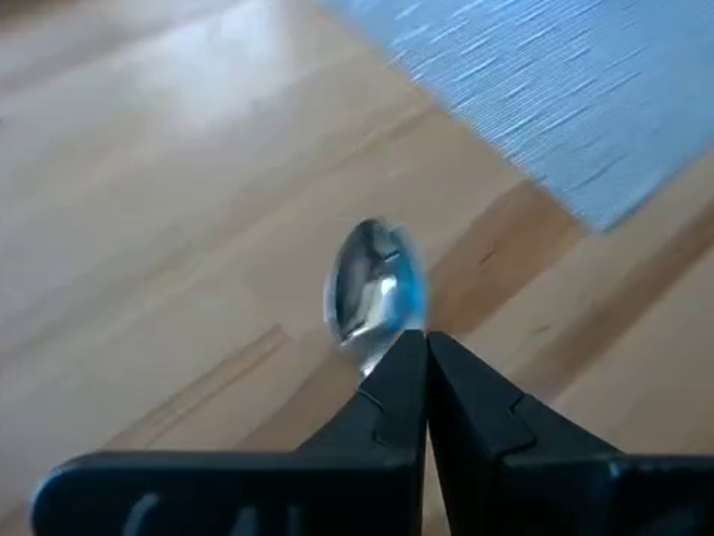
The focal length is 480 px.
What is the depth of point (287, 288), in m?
0.219
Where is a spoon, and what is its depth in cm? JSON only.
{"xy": [374, 292], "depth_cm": 20.9}
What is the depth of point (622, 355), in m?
0.214
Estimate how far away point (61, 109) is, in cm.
25.9
